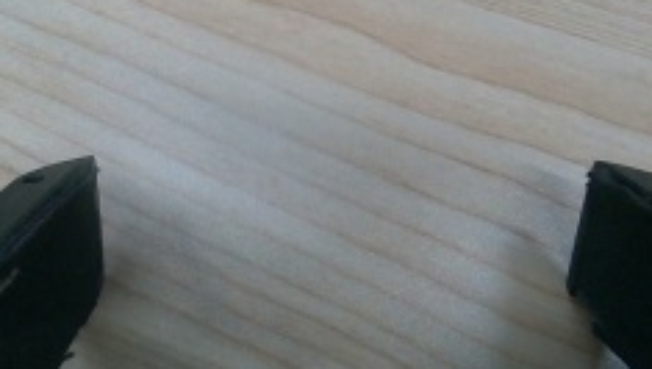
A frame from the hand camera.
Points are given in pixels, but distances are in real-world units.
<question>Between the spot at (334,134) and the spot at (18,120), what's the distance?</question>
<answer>They're about 6.6cm apart.</answer>
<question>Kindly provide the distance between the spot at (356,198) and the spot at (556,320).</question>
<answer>I get 4.2cm.</answer>
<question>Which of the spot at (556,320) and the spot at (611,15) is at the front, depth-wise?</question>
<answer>The spot at (556,320).</answer>
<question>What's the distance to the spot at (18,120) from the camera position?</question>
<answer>12.0cm from the camera.</answer>
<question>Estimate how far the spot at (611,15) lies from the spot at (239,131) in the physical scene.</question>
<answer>I'd say 9.0cm.</answer>
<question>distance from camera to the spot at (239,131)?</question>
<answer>It's 12.3cm away.</answer>
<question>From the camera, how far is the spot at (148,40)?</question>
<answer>Roughly 13.1cm from the viewpoint.</answer>
